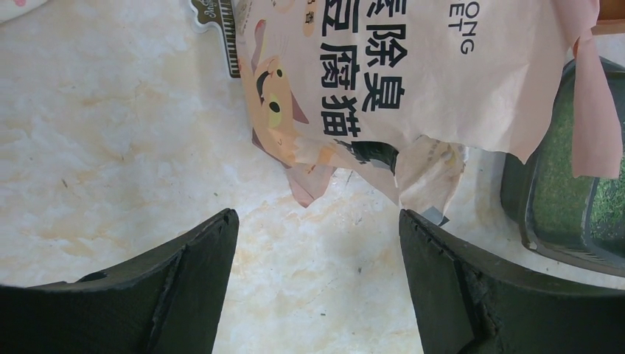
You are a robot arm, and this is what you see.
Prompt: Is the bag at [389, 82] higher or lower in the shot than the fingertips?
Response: Higher

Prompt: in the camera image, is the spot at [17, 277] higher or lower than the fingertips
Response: Lower

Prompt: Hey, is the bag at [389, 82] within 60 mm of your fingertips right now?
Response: No

